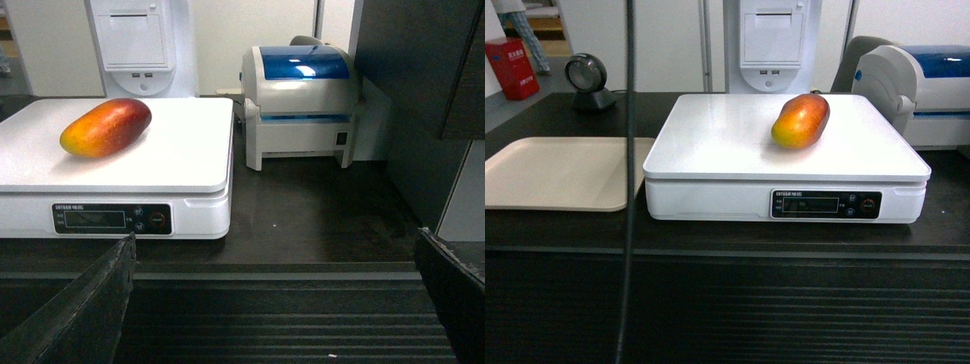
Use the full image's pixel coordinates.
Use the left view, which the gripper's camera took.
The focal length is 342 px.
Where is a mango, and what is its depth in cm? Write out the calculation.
Position in the image: (107, 127)
Opposite edges: (71, 154), (145, 104)
Apparent span = sqrt((145 - 71)**2 + (154 - 104)**2) = 89 px
Physical span ~ 11.1 cm
Distance from the camera = focal length * physical span / apparent span = 342 * 11.1 / 89 = 42.7 cm
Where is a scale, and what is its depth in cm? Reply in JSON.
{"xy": [183, 196], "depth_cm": 37.2}
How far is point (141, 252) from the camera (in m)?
0.395
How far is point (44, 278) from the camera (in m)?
0.391
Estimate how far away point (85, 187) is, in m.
0.363
